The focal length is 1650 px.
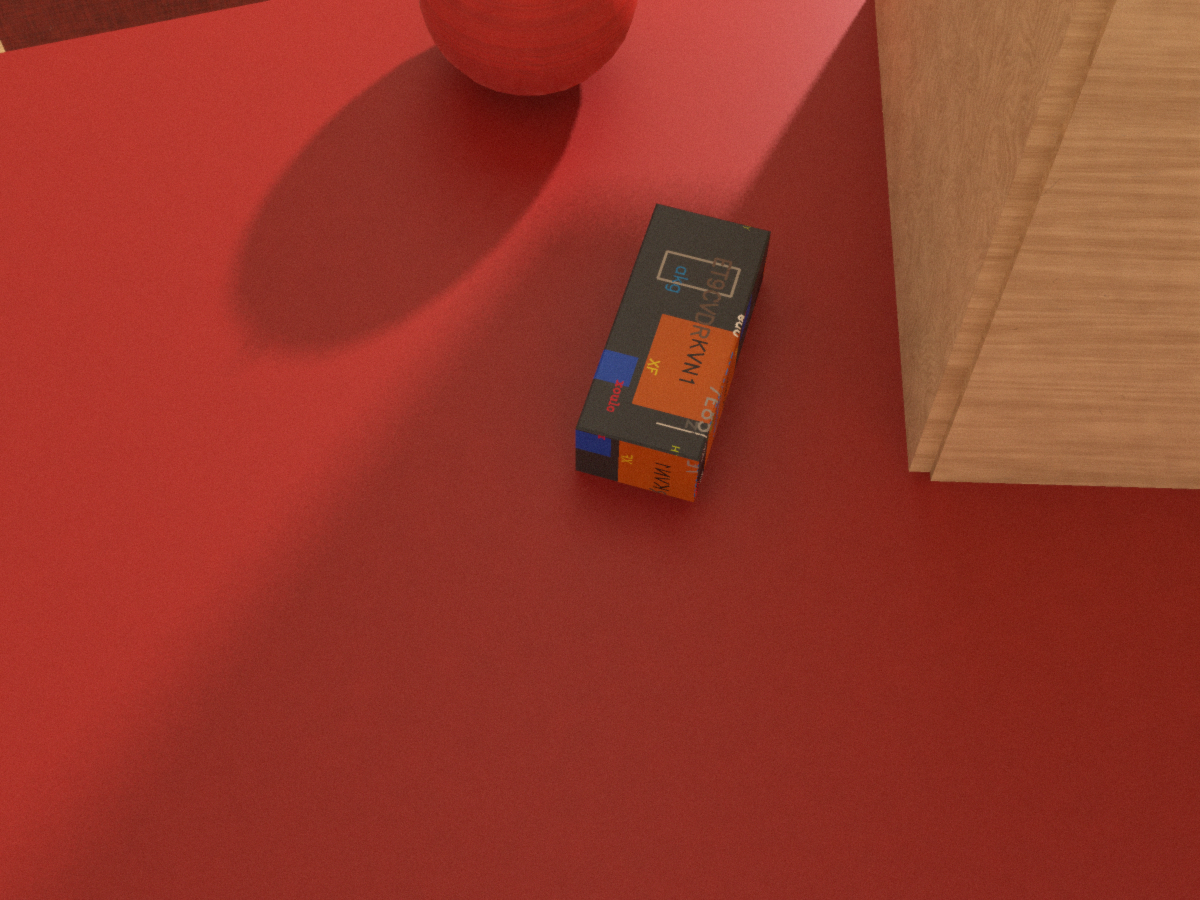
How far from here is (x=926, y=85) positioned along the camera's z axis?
556mm

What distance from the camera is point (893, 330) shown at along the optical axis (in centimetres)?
59.6

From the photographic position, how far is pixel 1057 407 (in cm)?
52.1

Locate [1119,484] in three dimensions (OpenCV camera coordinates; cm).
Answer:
(17.7, 1.2, 56.4)

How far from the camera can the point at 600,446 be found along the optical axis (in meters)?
0.546

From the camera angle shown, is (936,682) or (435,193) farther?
(435,193)

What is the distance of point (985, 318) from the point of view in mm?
486

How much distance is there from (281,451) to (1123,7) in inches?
12.48

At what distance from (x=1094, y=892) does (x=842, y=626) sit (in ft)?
0.364

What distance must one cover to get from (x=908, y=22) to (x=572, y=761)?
0.948 feet

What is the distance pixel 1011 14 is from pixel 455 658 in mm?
257

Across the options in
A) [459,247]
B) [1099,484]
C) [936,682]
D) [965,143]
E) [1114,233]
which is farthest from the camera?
[459,247]

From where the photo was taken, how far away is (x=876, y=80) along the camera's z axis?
65.4 cm

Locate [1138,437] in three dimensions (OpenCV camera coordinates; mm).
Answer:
(175, -4, 536)

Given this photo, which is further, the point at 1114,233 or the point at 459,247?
the point at 459,247

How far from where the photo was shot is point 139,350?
588 mm

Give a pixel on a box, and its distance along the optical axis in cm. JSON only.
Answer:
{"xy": [672, 353], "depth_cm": 55.4}

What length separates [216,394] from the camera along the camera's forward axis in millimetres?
579
